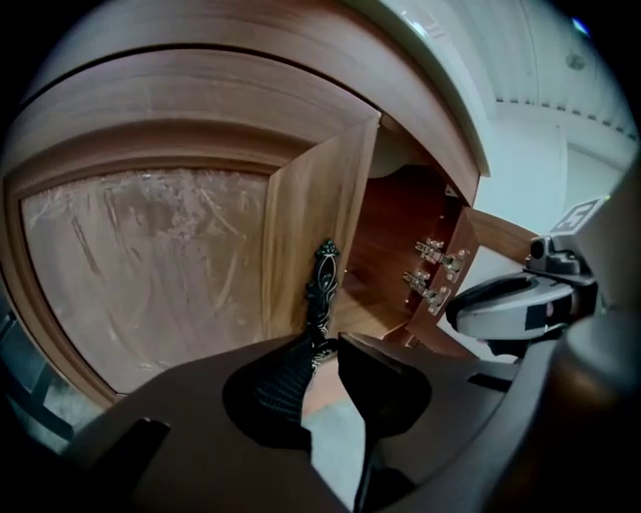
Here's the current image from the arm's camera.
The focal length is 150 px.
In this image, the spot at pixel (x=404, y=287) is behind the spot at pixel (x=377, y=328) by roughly 6.4 cm.
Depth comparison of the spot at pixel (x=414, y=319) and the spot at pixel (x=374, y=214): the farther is the spot at pixel (x=374, y=214).
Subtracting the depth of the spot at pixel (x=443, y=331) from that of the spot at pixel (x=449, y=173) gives -12.3 cm.
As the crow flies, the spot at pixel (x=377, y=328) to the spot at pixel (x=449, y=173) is 27.5 cm.
